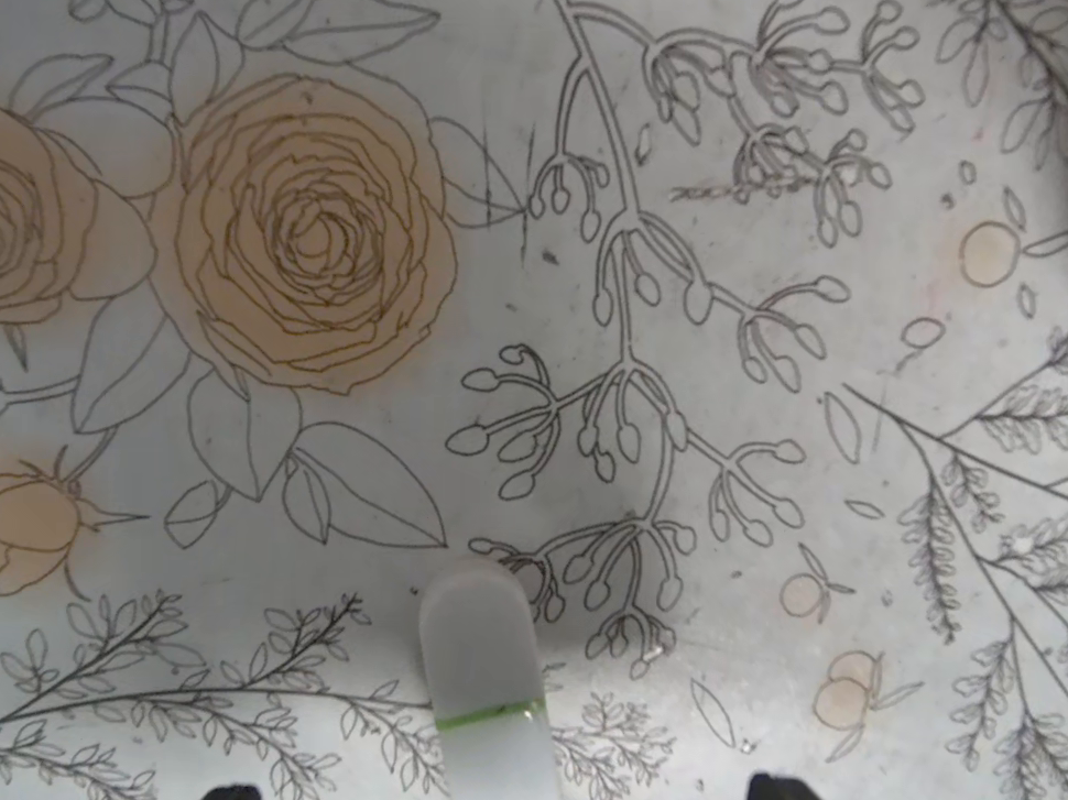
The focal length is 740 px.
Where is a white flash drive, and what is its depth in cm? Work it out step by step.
Pixel: (491, 730)
Edges: (442, 748), (549, 731)
Size in pixels = sqrt((549 - 442)**2 + (748 - 731)**2) = 108 px
Physical size ~ 1.7 cm
Depth = focal length * physical size / size in pixels = 740 * 1.7 / 108 = 11.6 cm
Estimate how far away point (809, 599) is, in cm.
11.6
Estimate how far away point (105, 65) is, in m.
0.09
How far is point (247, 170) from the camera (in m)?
0.10
